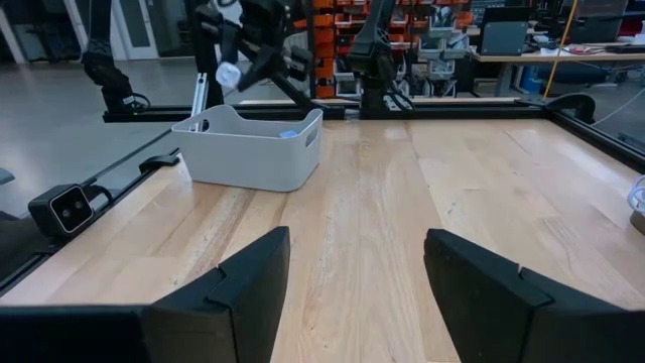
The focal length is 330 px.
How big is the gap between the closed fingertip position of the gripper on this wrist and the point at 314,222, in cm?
28.3

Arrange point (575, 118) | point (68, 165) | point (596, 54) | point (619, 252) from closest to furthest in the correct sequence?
point (619, 252), point (575, 118), point (68, 165), point (596, 54)

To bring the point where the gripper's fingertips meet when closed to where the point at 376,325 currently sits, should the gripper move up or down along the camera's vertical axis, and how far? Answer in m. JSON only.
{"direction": "down", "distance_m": 0.093}

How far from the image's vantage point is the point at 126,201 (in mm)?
450

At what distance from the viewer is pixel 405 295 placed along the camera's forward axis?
284mm

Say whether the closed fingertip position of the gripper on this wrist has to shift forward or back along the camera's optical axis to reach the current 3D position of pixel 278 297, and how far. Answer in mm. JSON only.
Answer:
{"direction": "back", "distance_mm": 20}

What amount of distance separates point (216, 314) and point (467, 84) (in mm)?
3227

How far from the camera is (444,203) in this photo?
0.42 metres

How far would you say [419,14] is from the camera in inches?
103.09

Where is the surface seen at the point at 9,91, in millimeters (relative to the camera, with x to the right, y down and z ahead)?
(-4087, -1210, 4210)

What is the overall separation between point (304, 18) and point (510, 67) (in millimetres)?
2632

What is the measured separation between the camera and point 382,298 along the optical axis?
282 millimetres

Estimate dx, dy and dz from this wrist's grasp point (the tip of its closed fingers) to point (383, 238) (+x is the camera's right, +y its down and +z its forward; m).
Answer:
(0.055, 0.041, 0.249)

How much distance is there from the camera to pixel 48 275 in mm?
319

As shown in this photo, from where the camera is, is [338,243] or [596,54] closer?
[338,243]

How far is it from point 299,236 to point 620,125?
361.0 cm

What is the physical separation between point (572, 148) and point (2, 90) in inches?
238.30

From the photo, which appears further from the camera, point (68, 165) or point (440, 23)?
point (440, 23)

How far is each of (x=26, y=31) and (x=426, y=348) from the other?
6280 mm

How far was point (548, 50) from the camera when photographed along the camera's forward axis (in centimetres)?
260.2

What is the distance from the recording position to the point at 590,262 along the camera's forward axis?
1.026 feet

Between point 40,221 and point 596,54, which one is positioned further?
point 596,54

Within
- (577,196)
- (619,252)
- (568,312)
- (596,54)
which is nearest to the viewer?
(568,312)

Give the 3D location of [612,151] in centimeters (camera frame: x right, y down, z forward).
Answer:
(48.3, -5.5, 54.1)

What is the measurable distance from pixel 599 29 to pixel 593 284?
11.877 feet

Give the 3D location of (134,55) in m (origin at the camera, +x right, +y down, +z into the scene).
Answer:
(-2.825, -1.913, 4.825)

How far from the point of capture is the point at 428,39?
266.4 centimetres
